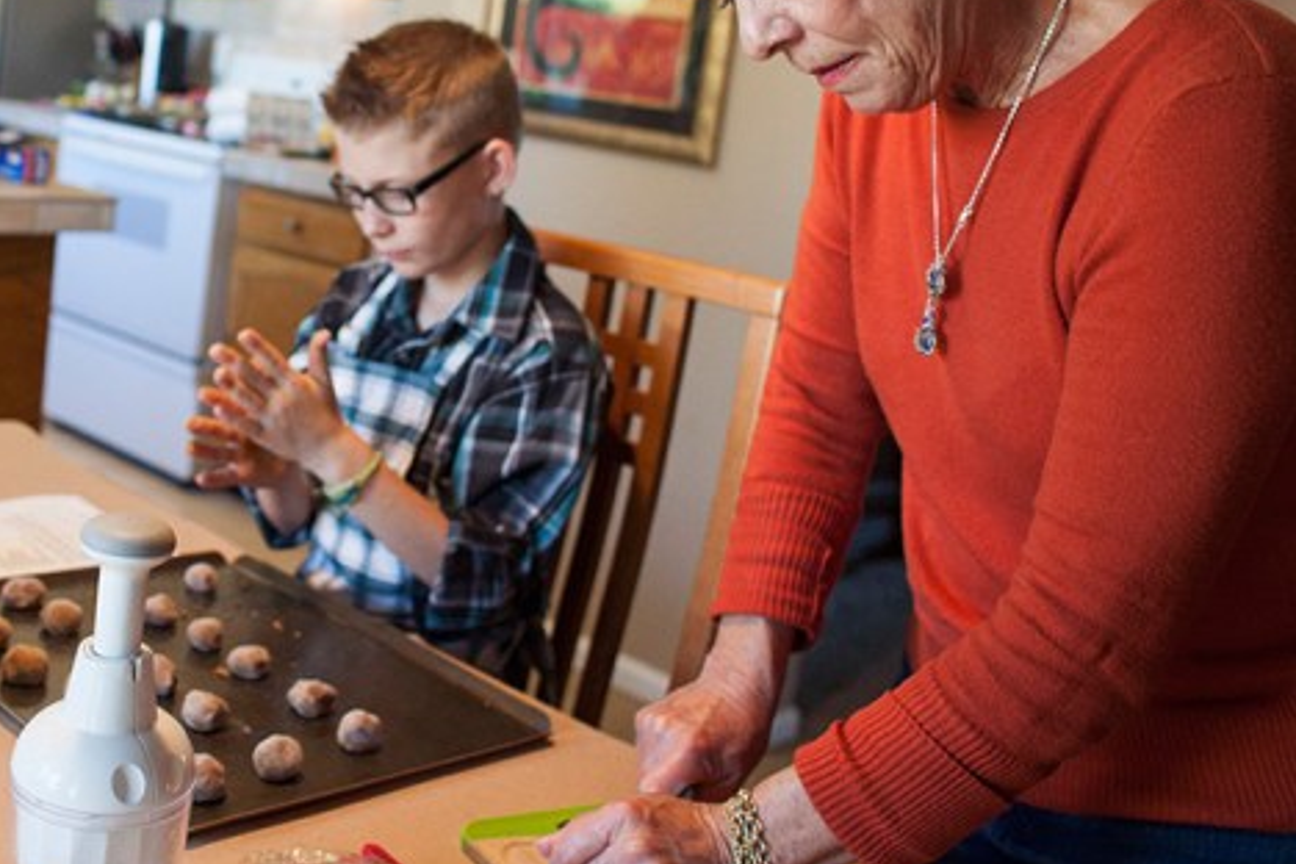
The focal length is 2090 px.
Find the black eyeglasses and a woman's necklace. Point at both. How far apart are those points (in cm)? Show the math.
Black eyeglasses: pixel (400, 192), depth ≈ 174.1 cm
Woman's necklace: pixel (990, 167), depth ≈ 124.4 cm
Difference across the image ≈ 35.2 cm
Depth difference = 174.1 - 124.4 = 49.7 cm
Total distance = sqrt(difference across the image^2 + depth difference^2) = sqrt(35.2^2 + 49.7^2) = 60.9 cm
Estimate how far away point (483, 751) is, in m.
1.314
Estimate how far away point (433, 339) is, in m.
1.780
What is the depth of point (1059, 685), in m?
1.109
